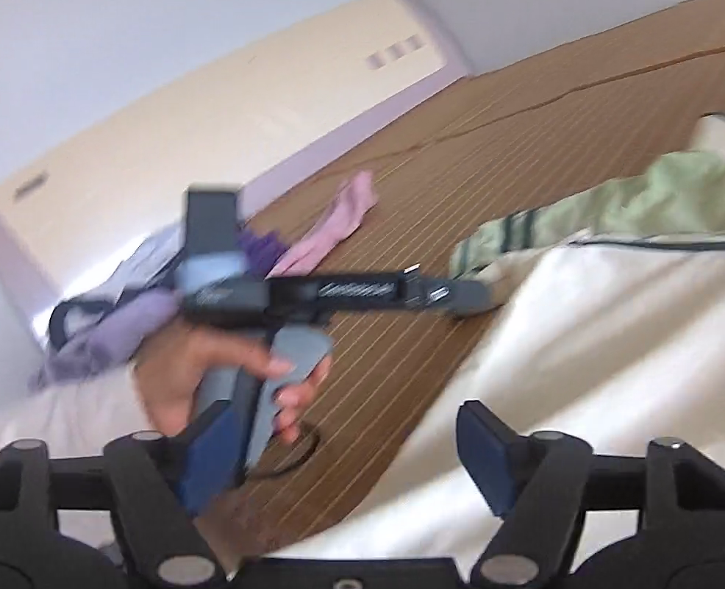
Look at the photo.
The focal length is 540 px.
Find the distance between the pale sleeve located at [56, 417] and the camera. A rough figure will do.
Its depth is about 30 cm.
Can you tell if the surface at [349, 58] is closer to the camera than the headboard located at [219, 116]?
Nope.
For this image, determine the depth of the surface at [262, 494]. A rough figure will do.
It's roughly 36 cm from the lens.
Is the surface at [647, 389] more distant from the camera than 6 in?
Yep.
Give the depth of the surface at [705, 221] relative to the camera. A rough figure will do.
The surface at [705, 221] sits about 30 cm away.
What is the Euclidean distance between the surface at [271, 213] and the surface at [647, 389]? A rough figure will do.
Around 129 cm.
